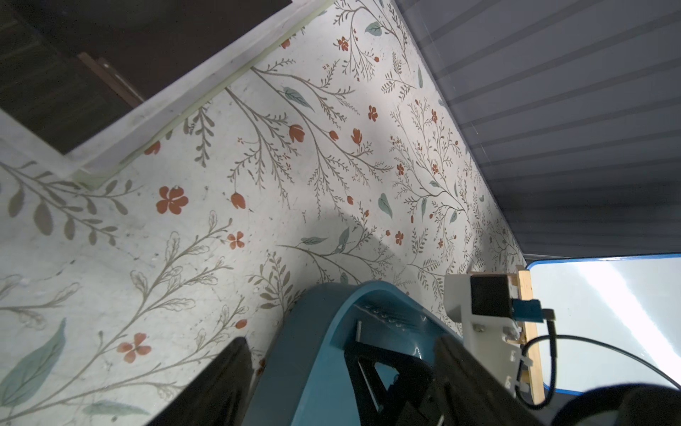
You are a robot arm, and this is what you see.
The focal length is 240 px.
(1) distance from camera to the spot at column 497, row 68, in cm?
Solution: 35.4 cm
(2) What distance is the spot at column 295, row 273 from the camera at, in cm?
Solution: 19.6 cm
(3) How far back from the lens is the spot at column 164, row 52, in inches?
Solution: 4.3 in
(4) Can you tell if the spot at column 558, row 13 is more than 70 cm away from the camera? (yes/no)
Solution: no
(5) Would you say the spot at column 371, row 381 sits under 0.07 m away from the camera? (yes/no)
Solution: no
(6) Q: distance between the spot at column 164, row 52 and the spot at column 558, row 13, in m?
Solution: 0.410 m
